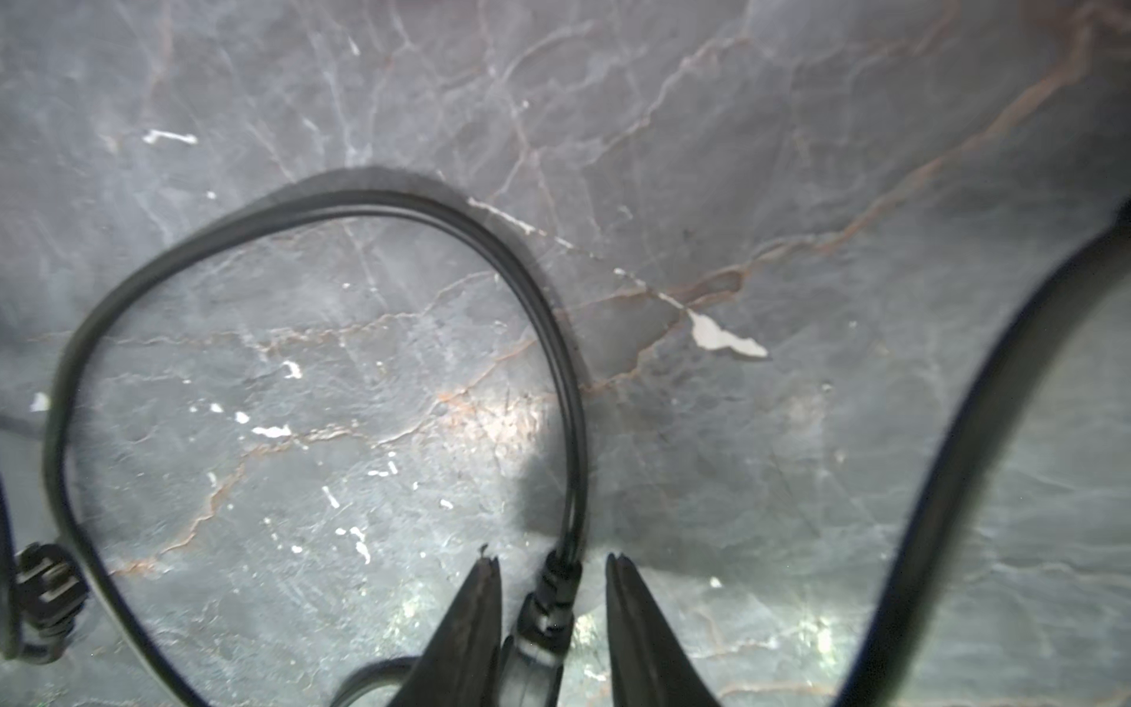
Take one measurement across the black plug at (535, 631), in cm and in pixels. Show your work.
Real span ~ 1.5 cm
Opposite edges: (514, 626), (570, 639)
Span in the image = sqrt((570 - 514)**2 + (639 - 626)**2) = 57 px
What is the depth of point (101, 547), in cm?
15.8
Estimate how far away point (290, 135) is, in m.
0.088
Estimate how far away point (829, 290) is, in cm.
7.3
